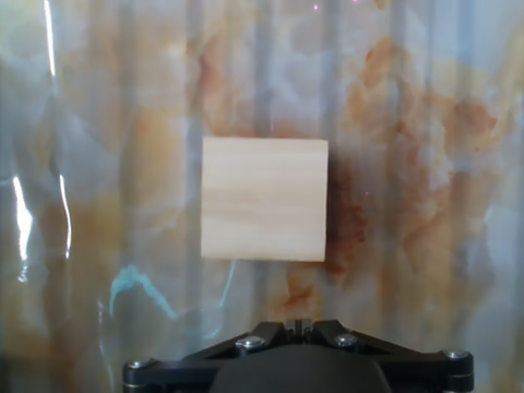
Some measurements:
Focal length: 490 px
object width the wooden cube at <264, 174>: 59 mm
